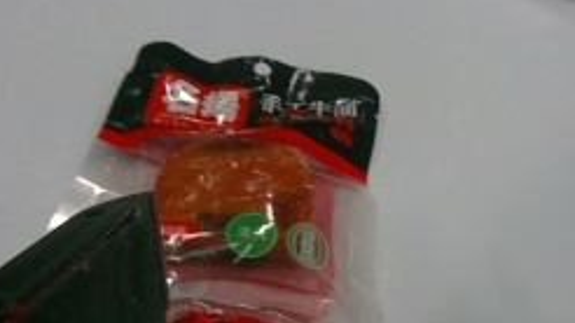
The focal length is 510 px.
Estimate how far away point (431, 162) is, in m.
0.243
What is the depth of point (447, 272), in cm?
20.1
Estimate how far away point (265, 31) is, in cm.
29.4
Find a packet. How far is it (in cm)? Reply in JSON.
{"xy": [239, 134], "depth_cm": 21.0}
